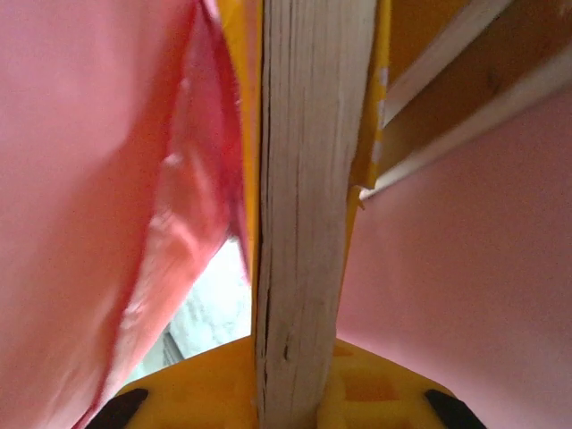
Q: Depth comparison between point column 131, row 392 and point column 187, row 316: which is farther?
A: Point column 187, row 316.
Q: Depth comparison between point column 212, row 339 and point column 441, row 392: which is farther?
A: Point column 212, row 339.
Q: What's the depth to point column 376, row 367?
A: 7.2 cm.
Q: What's the depth of point column 248, row 393 in this frame?
A: 6.3 cm.
Q: Is point column 311, row 218 less than 8 cm from the camera? Answer yes or no.
A: Yes.
Q: Q: distance between point column 131, row 392 and point column 441, row 392?
A: 5.6 cm.
